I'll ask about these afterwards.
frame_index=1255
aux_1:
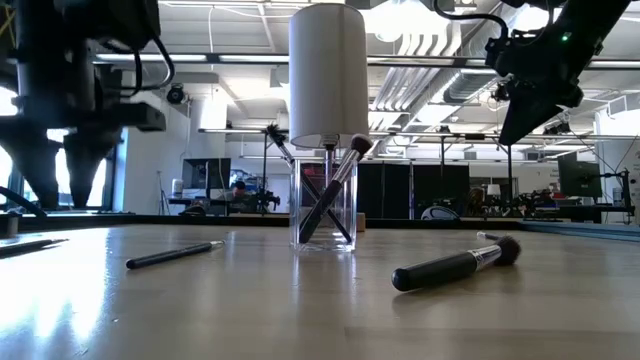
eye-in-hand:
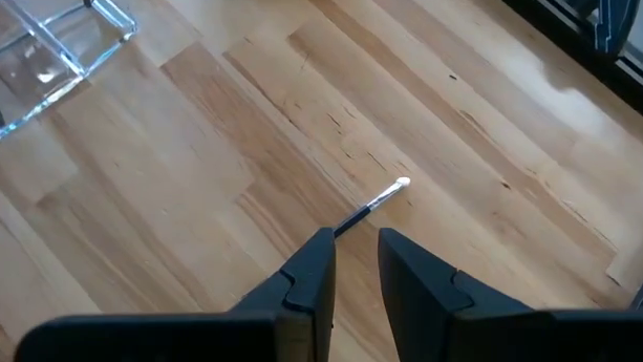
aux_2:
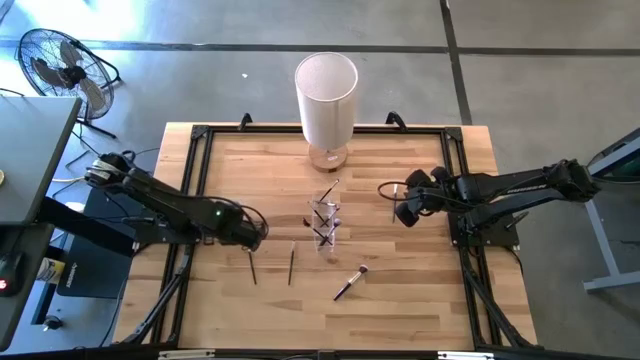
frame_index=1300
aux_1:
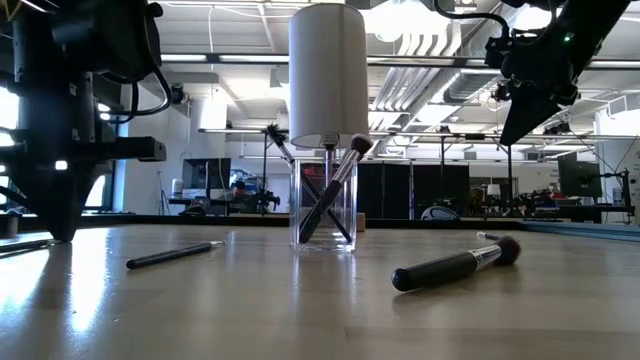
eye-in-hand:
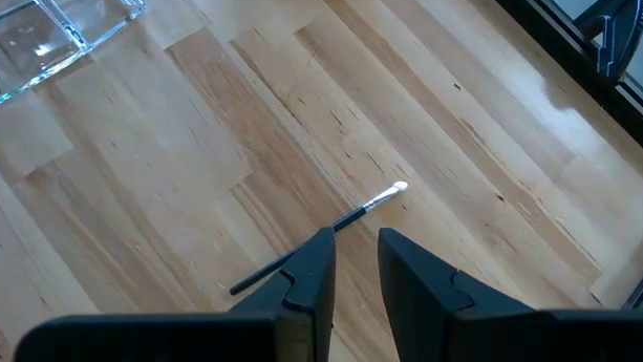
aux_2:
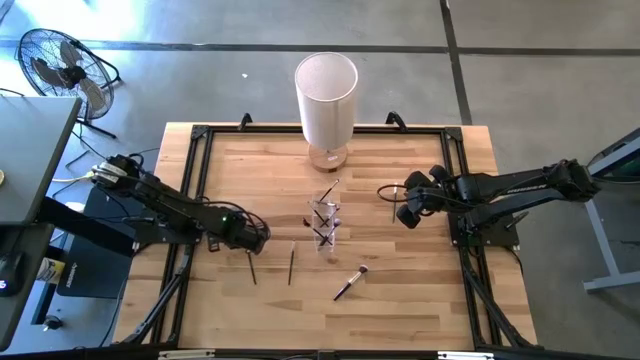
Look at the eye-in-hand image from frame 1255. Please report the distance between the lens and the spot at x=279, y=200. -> roughly 242 millimeters
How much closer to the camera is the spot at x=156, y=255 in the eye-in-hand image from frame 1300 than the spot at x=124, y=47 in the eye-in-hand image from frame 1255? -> 45 millimeters
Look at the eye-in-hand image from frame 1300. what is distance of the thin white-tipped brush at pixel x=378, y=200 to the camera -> roughly 248 millimeters
